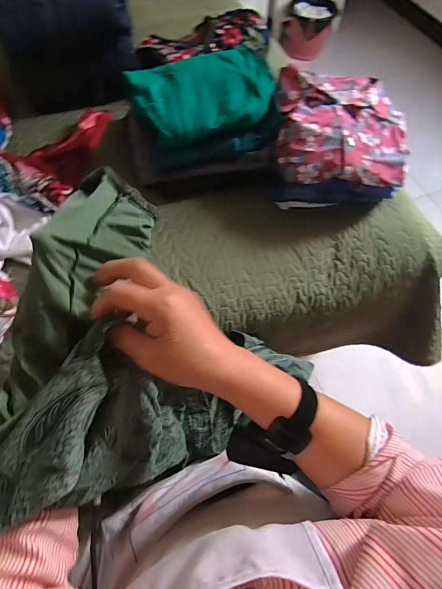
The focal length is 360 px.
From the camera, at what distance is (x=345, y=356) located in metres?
1.137

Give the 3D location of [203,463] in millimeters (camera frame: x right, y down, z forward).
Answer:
(-23, 223, 474)

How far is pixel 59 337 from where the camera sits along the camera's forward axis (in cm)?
32.0

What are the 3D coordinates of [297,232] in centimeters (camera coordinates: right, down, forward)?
(14.6, -11.8, 68.6)

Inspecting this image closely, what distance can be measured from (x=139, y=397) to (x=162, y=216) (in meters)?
0.403

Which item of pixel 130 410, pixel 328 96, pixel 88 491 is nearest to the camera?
pixel 88 491

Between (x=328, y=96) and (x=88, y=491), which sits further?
(x=328, y=96)

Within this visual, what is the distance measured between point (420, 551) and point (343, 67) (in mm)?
2272

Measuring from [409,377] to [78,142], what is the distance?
1.118 metres

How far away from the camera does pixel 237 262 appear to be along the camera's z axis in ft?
2.116

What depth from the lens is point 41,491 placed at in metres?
0.266

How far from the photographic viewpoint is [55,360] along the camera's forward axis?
0.320 meters

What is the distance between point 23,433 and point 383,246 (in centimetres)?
63.7

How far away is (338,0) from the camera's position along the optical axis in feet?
6.578

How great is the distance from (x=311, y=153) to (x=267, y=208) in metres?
0.132

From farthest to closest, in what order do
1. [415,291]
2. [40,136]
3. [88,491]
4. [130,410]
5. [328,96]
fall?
1. [40,136]
2. [415,291]
3. [328,96]
4. [130,410]
5. [88,491]

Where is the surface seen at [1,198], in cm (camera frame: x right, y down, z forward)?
(-39.1, -17.1, 64.1)

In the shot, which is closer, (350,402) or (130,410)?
(130,410)

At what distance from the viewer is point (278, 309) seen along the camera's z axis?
2.143 feet

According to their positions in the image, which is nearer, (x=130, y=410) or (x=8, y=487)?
(x=8, y=487)

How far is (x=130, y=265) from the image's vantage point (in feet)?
1.077

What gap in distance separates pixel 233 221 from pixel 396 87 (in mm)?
1742

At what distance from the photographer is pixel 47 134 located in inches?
32.40
